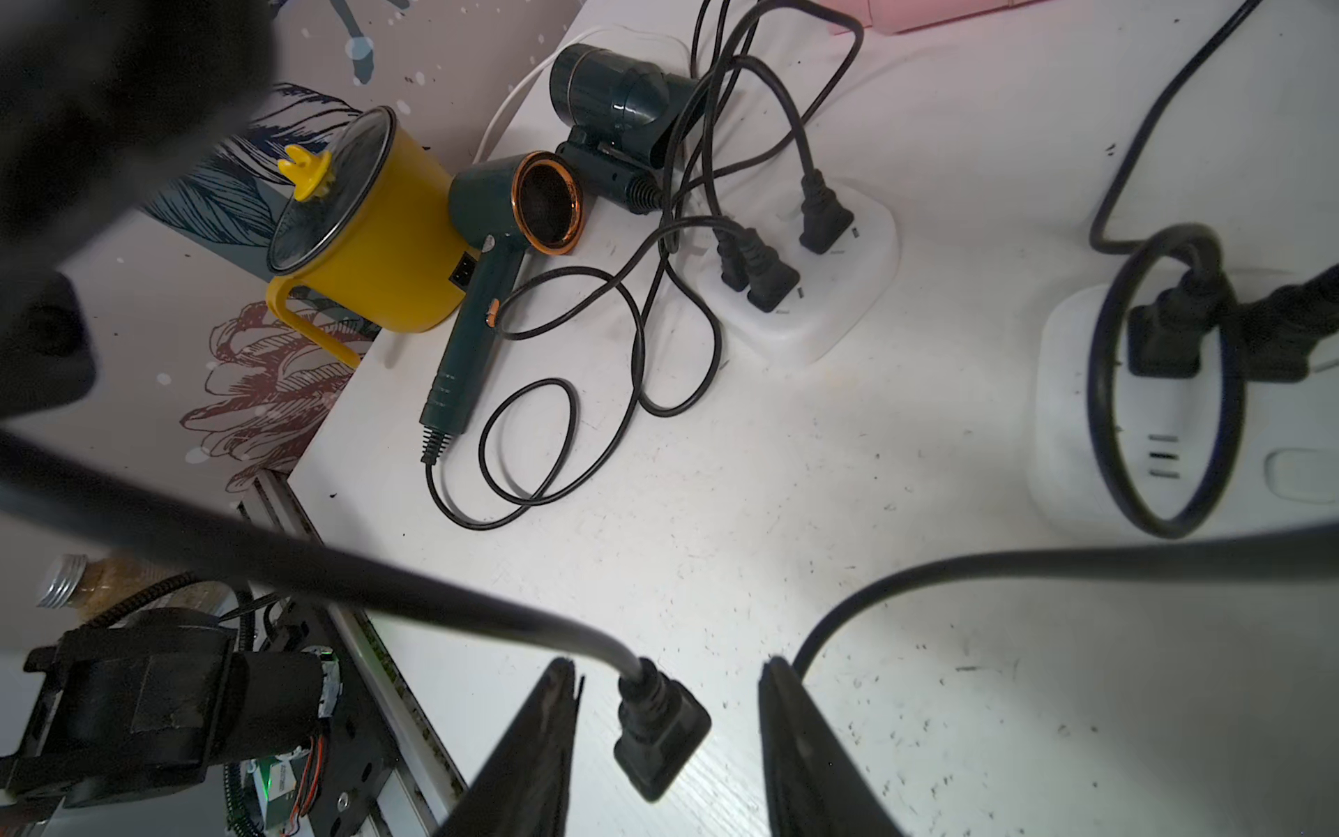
Suppose the image were accidentally flipped left-to-right. On which side of centre would the white power strip at (1174,446) then be, left or right?
1: left 2: right
=> 1
After the wrist spins the camera half a turn around its viewing axis, where would the white power strip at (1174,446) be relative to the green blow dryer at (518,207): right or left?
1: left 2: right
=> 1
Which fits the blank to make this false, farther from or closer to: 'the black plug at (662,716) is ___ the camera than the green blow dryer at (518,207)'?
1: farther from 2: closer to
=> 1
